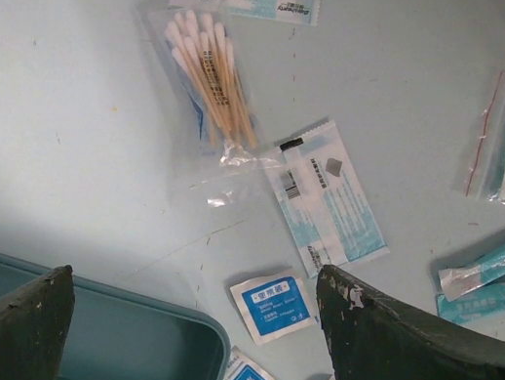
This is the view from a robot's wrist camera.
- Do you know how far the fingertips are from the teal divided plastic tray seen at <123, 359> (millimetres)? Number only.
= 176
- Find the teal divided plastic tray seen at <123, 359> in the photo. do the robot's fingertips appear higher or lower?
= higher
